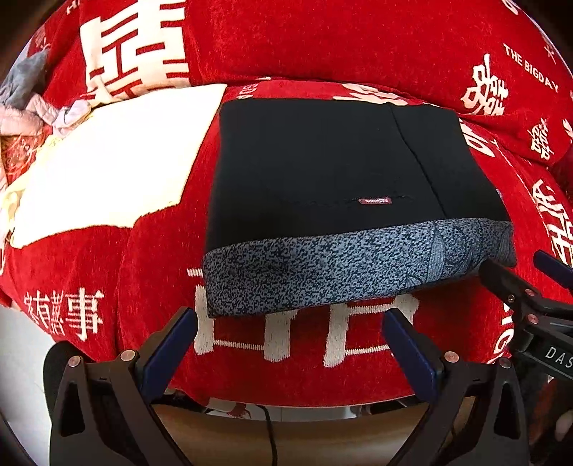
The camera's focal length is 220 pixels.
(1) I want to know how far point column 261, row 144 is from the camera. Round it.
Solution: around 6 inches
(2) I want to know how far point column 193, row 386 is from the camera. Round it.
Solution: around 6 inches
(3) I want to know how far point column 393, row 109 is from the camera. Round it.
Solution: around 7 inches
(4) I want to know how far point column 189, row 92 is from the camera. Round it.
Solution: around 13 inches
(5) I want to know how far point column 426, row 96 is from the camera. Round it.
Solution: around 14 inches
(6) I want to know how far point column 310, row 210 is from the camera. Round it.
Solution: around 5 inches
